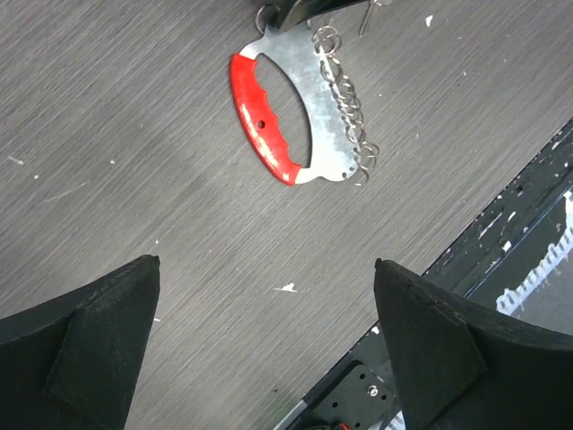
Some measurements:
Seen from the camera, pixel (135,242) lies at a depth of 31.3cm.
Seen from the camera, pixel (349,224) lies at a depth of 37.1cm.
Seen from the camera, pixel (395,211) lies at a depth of 38.4cm.
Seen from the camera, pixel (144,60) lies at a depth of 29.2cm.
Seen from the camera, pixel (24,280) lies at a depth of 29.2cm.
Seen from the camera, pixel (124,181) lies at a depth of 30.3cm.
